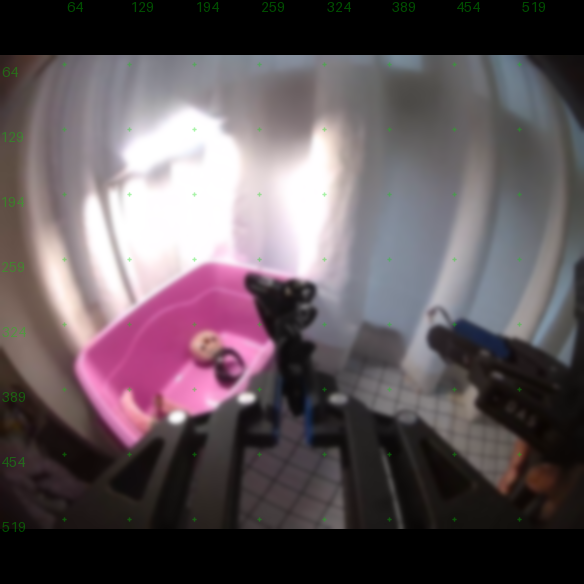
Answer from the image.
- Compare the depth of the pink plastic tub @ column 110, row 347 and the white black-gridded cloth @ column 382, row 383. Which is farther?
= white black-gridded cloth
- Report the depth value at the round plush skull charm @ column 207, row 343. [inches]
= 17.4
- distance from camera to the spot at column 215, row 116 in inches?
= 8.8
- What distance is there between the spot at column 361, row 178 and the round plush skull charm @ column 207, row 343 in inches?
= 16.3
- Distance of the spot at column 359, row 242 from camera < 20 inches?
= Yes.
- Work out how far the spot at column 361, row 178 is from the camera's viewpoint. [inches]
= 9.7
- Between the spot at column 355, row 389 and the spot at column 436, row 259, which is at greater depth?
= spot at column 355, row 389
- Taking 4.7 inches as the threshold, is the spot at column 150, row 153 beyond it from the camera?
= Yes.
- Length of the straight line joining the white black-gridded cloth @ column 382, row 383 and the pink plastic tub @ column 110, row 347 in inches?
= 19.8
